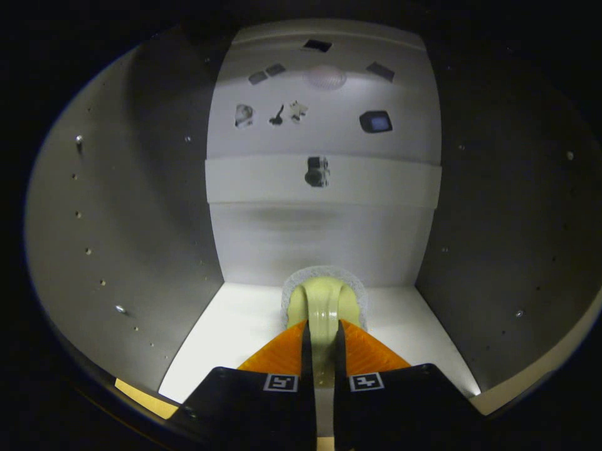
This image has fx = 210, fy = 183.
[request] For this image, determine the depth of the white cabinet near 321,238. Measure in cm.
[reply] 29.0 cm
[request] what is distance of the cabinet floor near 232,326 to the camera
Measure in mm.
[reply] 227 mm
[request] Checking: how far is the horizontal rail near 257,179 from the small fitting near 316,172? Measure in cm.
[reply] 8.0 cm
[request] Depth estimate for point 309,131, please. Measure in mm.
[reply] 245 mm
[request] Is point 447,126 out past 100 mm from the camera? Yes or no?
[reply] yes
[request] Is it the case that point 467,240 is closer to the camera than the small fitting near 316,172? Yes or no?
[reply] yes
